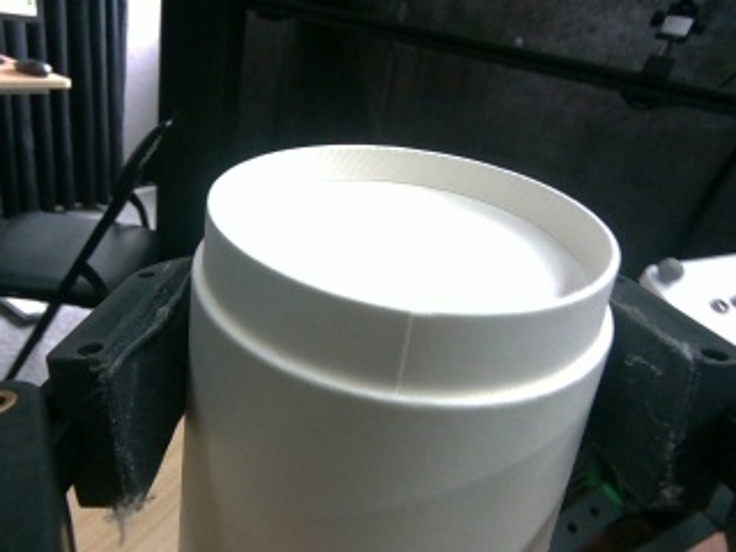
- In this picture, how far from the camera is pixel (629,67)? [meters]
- About 1.033 m
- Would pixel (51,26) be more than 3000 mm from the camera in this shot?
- No
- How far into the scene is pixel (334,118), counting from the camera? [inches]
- About 53.7 in
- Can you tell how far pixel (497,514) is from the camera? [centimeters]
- About 6.9 cm
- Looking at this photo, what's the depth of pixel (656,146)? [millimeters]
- About 1074 mm
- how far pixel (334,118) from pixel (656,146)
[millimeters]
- About 761 mm
